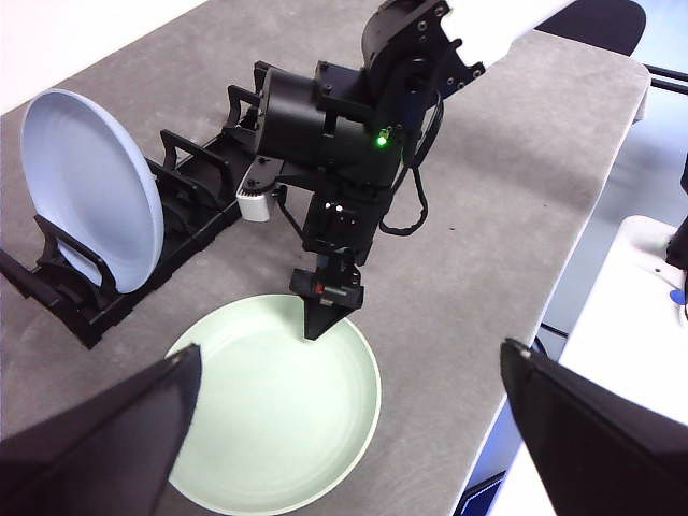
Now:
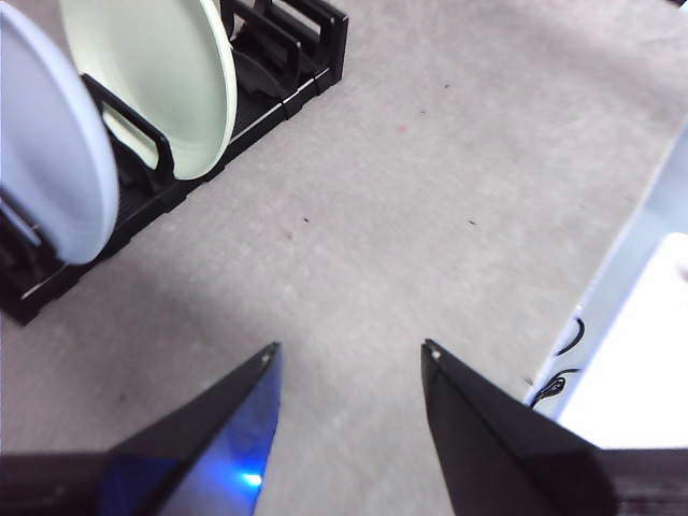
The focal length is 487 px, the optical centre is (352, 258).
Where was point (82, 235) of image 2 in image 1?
[135, 269]
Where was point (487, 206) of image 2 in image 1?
[463, 215]
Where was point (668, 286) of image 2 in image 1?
[631, 256]
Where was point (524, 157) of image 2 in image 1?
[489, 175]
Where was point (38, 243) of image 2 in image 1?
[100, 281]
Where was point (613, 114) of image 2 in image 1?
[561, 133]
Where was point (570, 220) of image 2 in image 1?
[536, 217]
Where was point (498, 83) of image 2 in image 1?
[459, 124]
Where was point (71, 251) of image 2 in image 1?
[126, 282]
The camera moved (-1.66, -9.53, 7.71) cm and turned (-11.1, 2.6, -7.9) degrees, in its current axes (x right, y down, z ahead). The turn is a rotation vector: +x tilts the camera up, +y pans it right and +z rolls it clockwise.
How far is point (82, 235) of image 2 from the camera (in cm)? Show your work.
Match in image 1: (135, 269)
Lens distortion: small
Corrected for the turn = (135, 269) rotated by (11.1, -2.6, 7.9) degrees = (110, 140)
Parallax in y = 140 - 235 = -95 px
Pixels from centre = 140 - 258 = -118 px
Depth = (focal length * move down - pixels from centre * move ahead) / parallax = (487 * (-9.53) - (-118) * 7.71) / (-95) = (-4641.11 - (-909.78)) / (-95) = -3731.33 / (-95) = 39.3 cm
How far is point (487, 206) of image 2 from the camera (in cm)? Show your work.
Match in image 1: (463, 215)
Lens distortion: small
Corrected for the turn = (463, 215) rotated by (11.1, -2.6, 7.9) degrees = (455, 133)
Parallax in y = 133 - 206 = -73 px
Pixels from centre = 133 - 258 = -125 px
Depth = (focal length * move down - pixels from centre * move ahead) / parallax = (487 * (-9.53) - (-125) * 7.71) / (-73) = (-4641.11 - (-963.75)) / (-73) = -3677.36 / (-73) = 50.4 cm
